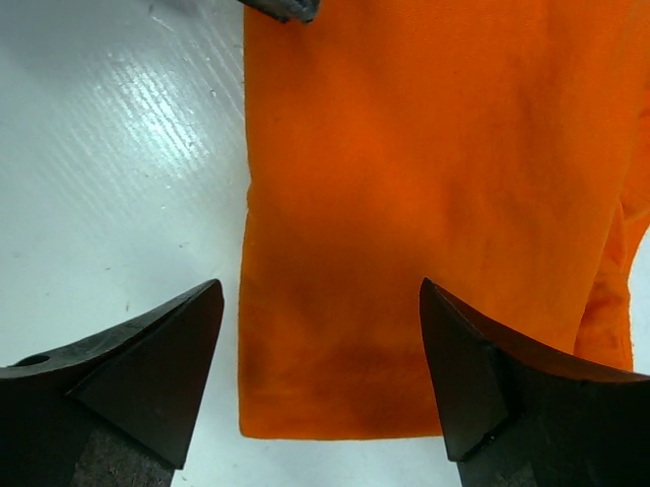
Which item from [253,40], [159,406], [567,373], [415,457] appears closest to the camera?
[567,373]

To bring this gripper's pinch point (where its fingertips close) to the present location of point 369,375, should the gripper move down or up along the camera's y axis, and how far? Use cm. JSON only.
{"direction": "down", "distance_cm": 4.0}

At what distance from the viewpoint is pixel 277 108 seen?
0.143 metres

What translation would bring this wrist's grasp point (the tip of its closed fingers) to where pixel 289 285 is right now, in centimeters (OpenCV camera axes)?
(-1.2, -0.1, 0.8)

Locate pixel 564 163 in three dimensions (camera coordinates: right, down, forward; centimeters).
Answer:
(8.8, -3.0, 15.2)

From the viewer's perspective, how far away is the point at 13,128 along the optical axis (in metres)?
0.155

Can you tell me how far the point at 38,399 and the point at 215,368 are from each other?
141 millimetres

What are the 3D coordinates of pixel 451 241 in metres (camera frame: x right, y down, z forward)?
(0.047, 0.000, 0.157)

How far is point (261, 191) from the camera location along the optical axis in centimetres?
14.9

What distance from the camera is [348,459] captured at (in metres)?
0.217

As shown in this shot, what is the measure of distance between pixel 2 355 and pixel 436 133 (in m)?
0.217

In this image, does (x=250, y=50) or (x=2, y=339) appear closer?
(x=250, y=50)

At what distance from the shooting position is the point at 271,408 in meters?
0.173

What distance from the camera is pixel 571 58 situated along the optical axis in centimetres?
14.5

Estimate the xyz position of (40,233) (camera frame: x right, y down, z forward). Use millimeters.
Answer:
(-125, -3, 168)

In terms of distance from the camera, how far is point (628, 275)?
18.6 centimetres

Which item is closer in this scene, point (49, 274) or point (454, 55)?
point (454, 55)

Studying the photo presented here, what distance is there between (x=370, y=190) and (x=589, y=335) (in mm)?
121

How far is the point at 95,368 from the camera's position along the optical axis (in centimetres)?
7.3

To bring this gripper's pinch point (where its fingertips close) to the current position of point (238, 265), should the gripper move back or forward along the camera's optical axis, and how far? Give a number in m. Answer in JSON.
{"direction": "forward", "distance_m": 0.029}

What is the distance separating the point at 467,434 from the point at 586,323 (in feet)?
0.377

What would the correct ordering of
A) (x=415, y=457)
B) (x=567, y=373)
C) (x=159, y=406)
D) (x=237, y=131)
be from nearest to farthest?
(x=567, y=373), (x=159, y=406), (x=237, y=131), (x=415, y=457)

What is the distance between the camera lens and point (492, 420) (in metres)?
0.081

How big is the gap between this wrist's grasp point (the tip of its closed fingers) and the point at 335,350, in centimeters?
3.3

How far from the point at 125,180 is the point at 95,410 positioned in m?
0.116

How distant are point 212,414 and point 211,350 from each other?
8.3 centimetres

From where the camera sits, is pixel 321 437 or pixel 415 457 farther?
pixel 415 457
